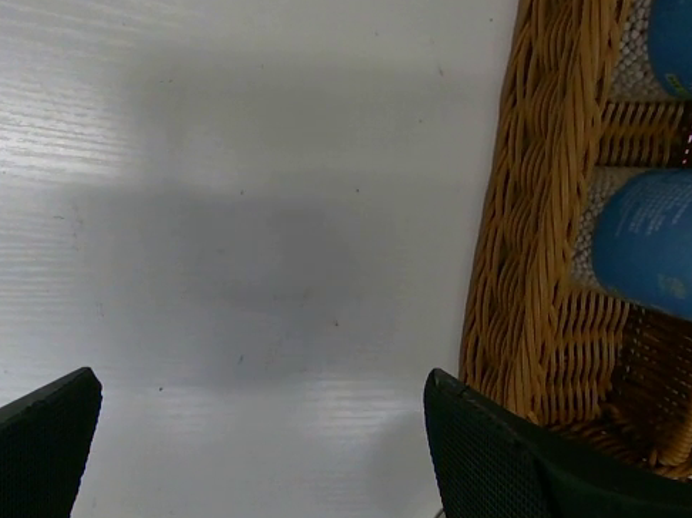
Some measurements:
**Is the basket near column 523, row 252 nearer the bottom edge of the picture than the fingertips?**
no

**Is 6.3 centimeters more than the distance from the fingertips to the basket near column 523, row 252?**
no

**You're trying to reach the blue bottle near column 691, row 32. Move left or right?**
right

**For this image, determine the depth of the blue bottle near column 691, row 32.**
20.1 centimeters

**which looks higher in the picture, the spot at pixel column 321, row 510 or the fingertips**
the fingertips

